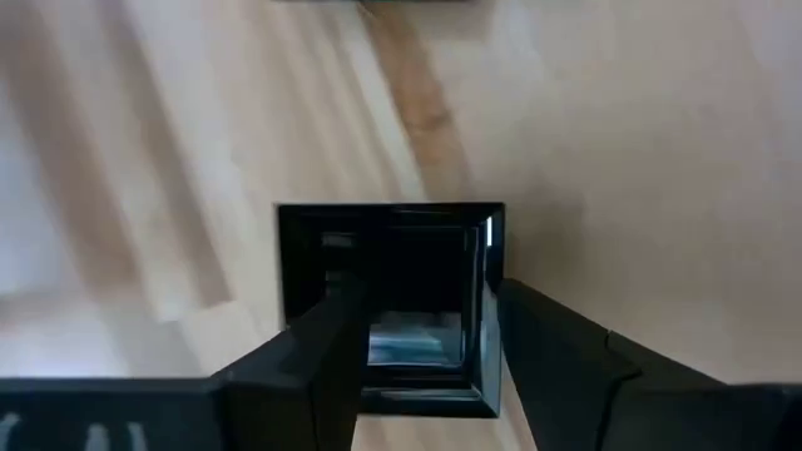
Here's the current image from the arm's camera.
The square black plate at pixel x=419, y=251 lies roughly 1.8 centimetres from the fingertips.
